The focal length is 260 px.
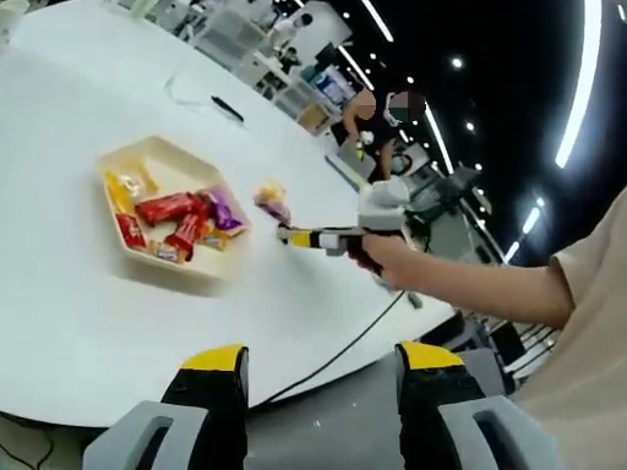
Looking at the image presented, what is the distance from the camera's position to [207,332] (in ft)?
0.894

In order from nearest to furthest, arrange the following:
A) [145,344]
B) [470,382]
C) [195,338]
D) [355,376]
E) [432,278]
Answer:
[470,382]
[145,344]
[195,338]
[432,278]
[355,376]

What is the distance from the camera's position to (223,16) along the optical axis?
1522mm

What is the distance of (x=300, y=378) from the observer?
1.061 ft

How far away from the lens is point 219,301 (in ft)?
1.060

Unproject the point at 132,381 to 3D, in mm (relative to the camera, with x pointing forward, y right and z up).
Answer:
(162, -161, -132)

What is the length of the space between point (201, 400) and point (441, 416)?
0.072m

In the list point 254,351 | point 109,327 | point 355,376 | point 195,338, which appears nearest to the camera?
point 109,327

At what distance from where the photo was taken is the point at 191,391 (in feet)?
0.228

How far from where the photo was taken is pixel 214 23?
60.57 inches

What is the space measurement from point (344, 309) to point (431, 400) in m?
0.528

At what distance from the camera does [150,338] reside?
209 millimetres

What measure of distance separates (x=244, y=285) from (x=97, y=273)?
222 millimetres

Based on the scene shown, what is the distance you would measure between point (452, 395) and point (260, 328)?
1.040 ft

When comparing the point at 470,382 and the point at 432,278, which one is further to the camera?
the point at 432,278

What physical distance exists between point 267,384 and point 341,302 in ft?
1.078

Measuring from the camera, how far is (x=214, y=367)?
0.085 m

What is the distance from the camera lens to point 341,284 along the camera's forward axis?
25.93 inches

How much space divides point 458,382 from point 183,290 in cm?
30.0

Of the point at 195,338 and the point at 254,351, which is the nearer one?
the point at 195,338

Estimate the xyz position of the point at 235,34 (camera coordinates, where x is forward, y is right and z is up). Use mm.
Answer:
(1733, -705, 1776)

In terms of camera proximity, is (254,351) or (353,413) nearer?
(254,351)

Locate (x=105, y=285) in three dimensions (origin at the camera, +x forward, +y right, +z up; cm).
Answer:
(20.2, -21.5, -5.5)
